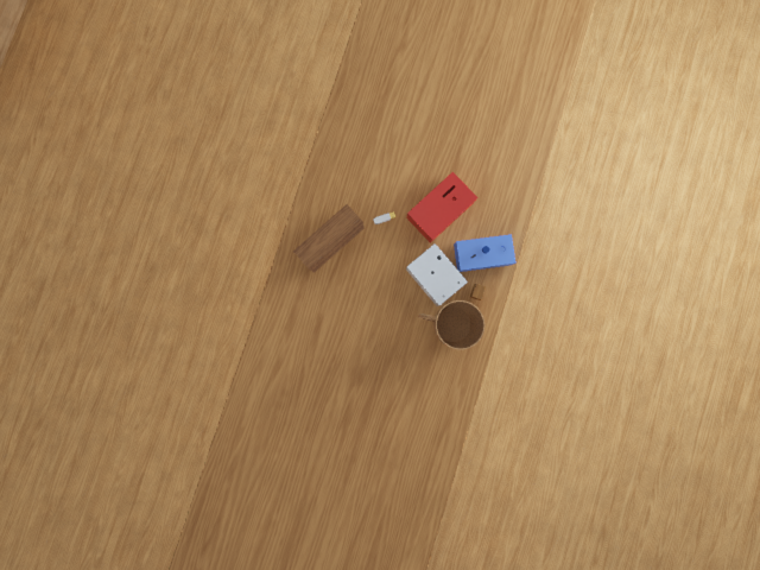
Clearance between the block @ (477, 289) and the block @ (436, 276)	2.2 centimetres
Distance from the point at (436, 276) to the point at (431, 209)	14.3 centimetres
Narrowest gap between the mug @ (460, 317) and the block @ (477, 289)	2.7 centimetres
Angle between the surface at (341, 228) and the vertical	89°
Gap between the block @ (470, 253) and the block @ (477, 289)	3.1 centimetres
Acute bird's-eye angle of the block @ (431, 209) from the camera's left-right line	43°
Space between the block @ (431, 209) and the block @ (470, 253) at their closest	3.7 centimetres
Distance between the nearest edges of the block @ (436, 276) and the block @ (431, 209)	1.0 centimetres
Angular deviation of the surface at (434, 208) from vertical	90°
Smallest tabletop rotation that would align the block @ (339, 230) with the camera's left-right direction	42°
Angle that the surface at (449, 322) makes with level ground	0°
